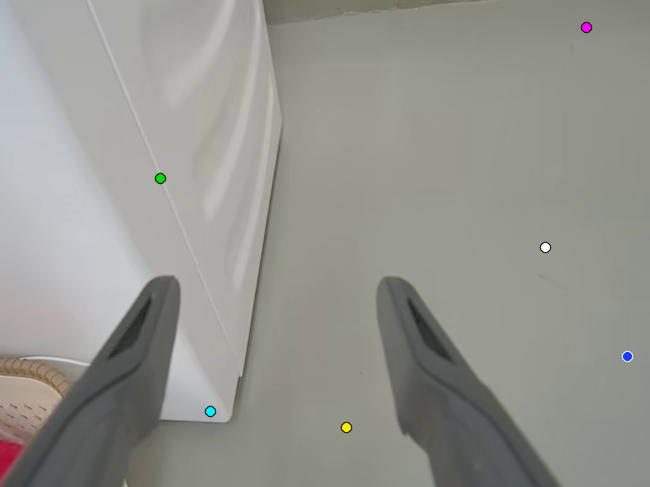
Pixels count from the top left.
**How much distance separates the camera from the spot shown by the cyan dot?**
40.8 cm

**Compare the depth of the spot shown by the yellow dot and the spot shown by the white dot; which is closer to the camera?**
the spot shown by the yellow dot

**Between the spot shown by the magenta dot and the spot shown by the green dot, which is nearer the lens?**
the spot shown by the green dot

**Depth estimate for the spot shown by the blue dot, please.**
44.6 cm

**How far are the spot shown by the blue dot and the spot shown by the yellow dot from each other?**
23.9 cm

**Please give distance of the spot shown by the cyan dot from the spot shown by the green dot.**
22.4 cm

